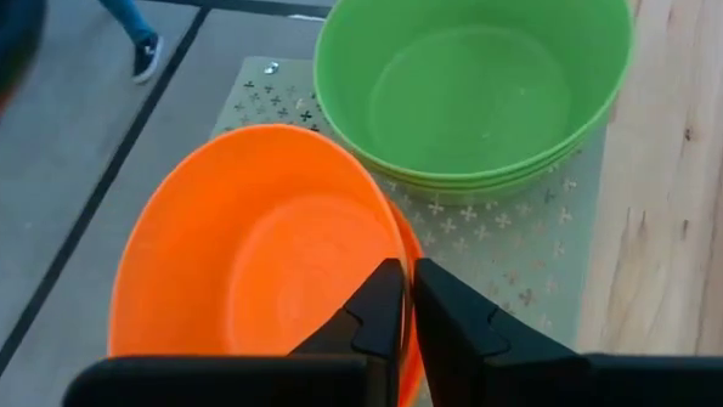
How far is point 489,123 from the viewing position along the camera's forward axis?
0.608ft

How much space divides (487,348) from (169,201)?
0.12 meters

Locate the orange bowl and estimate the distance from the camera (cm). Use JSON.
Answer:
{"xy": [255, 267], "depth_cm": 15.6}

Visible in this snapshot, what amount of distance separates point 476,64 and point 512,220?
0.08 meters

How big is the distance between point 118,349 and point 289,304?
5.6 centimetres

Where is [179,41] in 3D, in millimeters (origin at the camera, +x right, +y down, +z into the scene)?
(-830, -736, 1819)

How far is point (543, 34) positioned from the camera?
0.571 feet

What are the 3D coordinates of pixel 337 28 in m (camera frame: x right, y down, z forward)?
(-0.011, -0.077, 0.174)

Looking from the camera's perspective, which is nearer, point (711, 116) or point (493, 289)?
point (493, 289)

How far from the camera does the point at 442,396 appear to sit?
0.08 m

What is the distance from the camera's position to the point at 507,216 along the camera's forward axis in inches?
7.07

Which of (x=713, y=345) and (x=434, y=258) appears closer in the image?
(x=434, y=258)

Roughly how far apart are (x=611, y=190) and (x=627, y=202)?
0.047ft

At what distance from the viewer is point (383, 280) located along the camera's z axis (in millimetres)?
89

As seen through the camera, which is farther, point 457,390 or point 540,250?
point 540,250

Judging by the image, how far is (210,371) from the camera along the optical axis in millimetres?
35

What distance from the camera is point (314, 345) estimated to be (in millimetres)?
61

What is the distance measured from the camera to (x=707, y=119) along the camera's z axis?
296 mm
